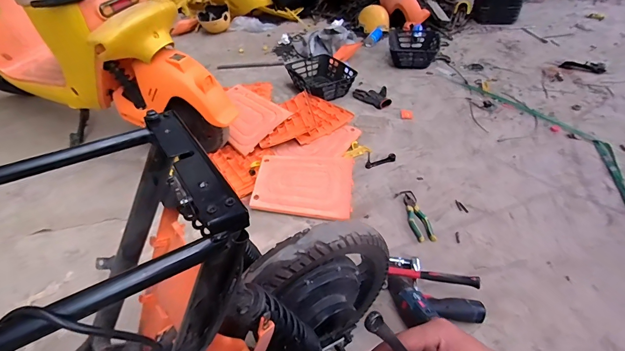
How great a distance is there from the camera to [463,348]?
10.51 inches

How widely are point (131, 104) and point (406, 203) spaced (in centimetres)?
99.8

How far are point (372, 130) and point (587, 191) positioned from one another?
0.78m

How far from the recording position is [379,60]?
187.6 centimetres

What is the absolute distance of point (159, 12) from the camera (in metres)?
1.02

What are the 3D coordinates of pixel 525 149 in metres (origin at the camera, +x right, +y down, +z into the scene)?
(0.834, -0.103, 1.311)

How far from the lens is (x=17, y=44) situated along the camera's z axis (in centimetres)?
138.7

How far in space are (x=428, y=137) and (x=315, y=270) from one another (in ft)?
3.16

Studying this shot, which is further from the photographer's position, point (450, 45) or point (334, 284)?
point (450, 45)

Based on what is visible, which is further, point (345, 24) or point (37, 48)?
point (345, 24)

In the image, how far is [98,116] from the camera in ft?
4.68

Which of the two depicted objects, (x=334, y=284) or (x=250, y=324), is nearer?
(x=250, y=324)

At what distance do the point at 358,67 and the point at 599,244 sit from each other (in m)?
1.32

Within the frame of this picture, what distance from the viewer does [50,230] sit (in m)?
1.08

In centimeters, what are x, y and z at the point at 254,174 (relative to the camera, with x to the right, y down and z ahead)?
(-20.8, -0.3, 119.8)

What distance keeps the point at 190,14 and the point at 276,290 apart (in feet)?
7.91

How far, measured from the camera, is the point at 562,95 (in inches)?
64.61

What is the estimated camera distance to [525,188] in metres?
1.16

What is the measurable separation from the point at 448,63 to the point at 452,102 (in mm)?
451

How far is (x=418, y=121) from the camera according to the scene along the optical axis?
4.762ft

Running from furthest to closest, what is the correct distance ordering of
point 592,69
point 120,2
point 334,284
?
point 592,69
point 120,2
point 334,284

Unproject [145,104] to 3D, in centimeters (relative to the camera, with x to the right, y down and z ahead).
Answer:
(-57.6, -24.5, 115.4)

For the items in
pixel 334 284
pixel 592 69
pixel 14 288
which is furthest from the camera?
pixel 592 69
